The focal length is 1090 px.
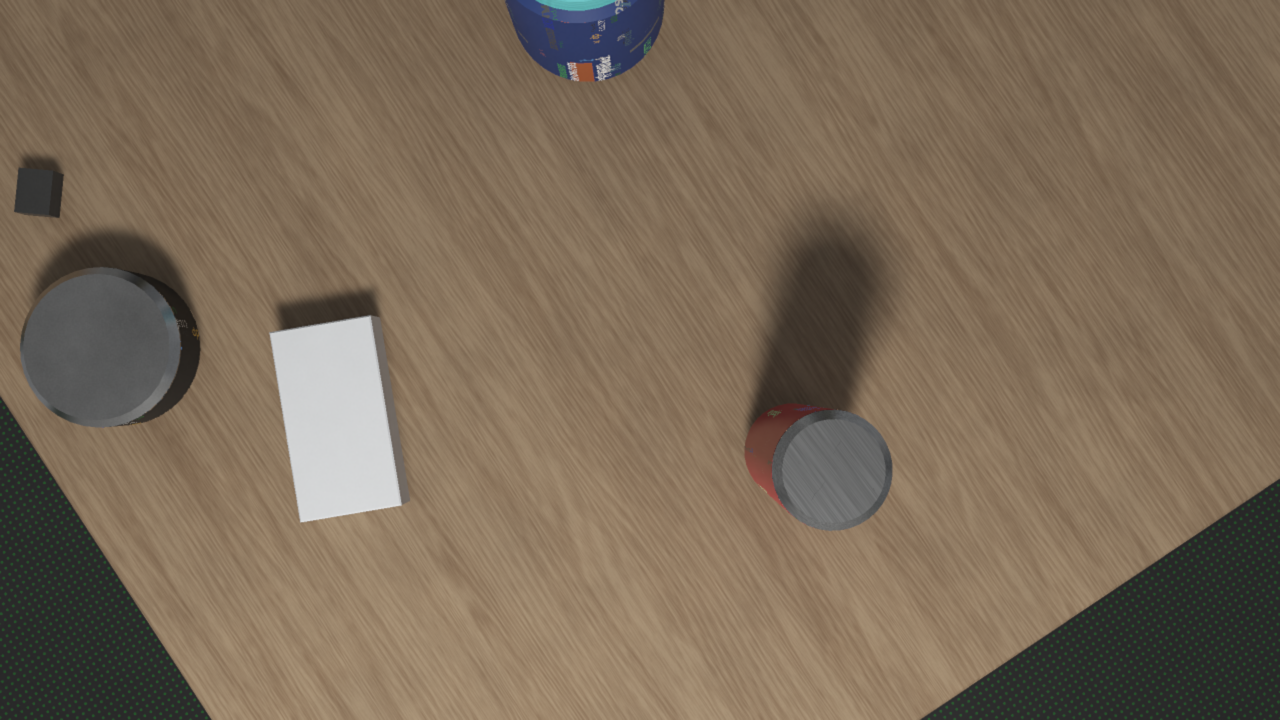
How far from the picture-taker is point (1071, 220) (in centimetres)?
61.0

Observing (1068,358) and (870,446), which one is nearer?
(870,446)

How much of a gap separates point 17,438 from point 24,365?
3.270 feet

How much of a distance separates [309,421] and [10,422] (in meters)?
1.07

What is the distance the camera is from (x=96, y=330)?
0.57m

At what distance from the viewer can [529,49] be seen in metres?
0.59

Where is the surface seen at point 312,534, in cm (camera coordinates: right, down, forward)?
(-18.2, 9.7, 60.7)

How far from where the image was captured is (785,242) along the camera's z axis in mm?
610

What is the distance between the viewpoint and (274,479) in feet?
1.99

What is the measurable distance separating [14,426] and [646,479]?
117.0 centimetres

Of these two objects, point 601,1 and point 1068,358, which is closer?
point 601,1

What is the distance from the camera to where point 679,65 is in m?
0.61

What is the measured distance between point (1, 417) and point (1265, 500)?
5.461 feet

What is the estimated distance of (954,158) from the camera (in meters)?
0.61

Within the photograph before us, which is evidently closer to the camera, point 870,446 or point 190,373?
point 870,446

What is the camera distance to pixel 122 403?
1.881 feet

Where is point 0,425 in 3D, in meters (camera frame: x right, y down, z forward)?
(-0.841, 0.086, 1.435)
